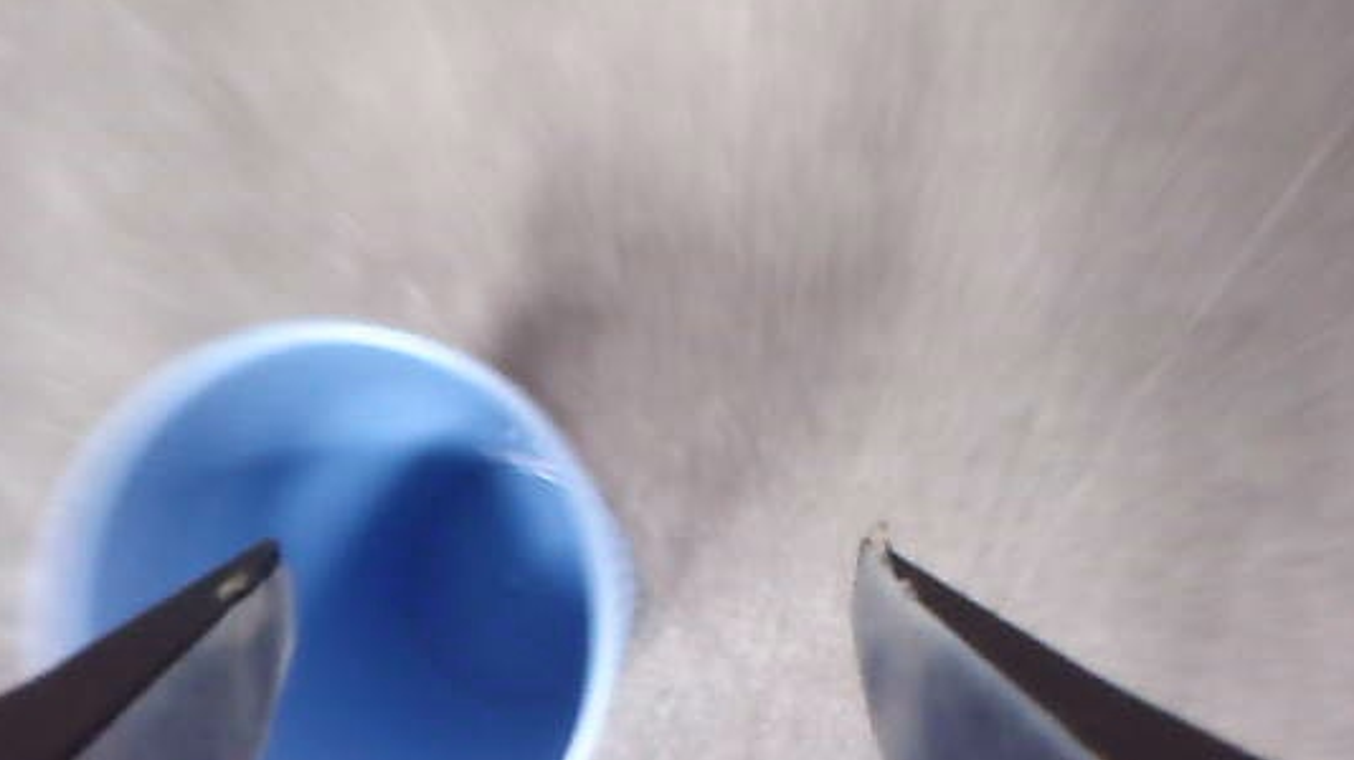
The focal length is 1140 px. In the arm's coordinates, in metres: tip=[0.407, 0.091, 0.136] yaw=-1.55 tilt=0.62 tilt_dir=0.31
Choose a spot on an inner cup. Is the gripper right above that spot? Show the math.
Inner cup: at (442, 530)
Going straight down, the gripper lands at: (679, 589)
Offset right in the image ≈ -0.054 m
Offset up in the image ≈ 0.012 m
Image right, in the arm's axes = (cos(yaw), sin(yaw)) = (cos(-1.55), sin(-1.55)) = (0.021, -1.000)
Image up, in the arm's axes = (-sin(yaw), cos(yaw)) = (1.000, 0.021)
Move = offset right * image right + offset up * image up = -0.054 * (0.021, -1.000) + 0.012 * (1.000, 0.021) = (0.011, 0.054) m
Target = tip + move = (0.407, 0.091) + (0.011, 0.054) = (0.418, 0.145) m
Length of the move = sqrt(0.011^2 + 0.054^2) = 0.055 m
Lined up (within 0.02 m)? 0.055 >= 0.02, so no
